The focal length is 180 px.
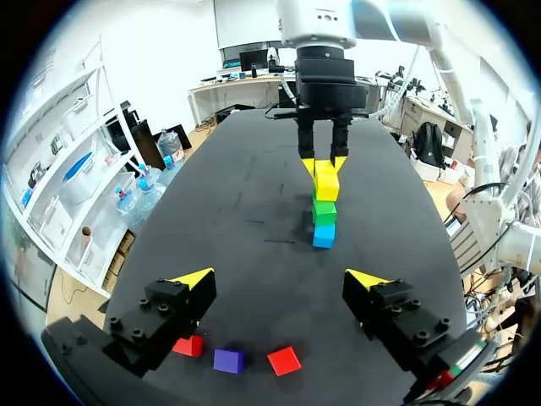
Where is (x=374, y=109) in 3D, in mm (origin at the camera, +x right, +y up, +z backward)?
(1514, 1540, -2222)

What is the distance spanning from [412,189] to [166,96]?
2.863 meters

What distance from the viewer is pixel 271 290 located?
0.232 meters

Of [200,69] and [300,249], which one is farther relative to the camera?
[200,69]

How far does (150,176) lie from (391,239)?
1.480m

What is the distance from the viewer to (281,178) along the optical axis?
1.291 feet

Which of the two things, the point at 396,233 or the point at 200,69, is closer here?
the point at 396,233

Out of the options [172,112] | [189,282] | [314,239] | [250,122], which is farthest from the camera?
[172,112]

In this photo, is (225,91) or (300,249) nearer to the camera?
(300,249)

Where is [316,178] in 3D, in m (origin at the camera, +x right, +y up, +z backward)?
(0.056, 0.043, -0.259)

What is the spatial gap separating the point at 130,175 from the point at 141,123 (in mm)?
582

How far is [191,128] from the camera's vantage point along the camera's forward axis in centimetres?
255.7

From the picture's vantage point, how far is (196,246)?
11.23 inches

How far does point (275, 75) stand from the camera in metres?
1.979

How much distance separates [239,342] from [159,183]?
1.251 meters

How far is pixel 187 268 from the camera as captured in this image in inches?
10.08

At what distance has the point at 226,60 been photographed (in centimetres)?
238.8

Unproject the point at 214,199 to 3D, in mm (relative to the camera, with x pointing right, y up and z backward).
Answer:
(-137, 16, -361)

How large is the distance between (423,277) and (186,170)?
1.976 feet

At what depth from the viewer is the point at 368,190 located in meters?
0.354

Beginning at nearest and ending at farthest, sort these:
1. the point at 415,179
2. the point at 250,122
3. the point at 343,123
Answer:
1. the point at 343,123
2. the point at 415,179
3. the point at 250,122

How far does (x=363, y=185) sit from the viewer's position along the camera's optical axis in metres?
0.365

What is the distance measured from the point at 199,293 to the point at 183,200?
340 mm
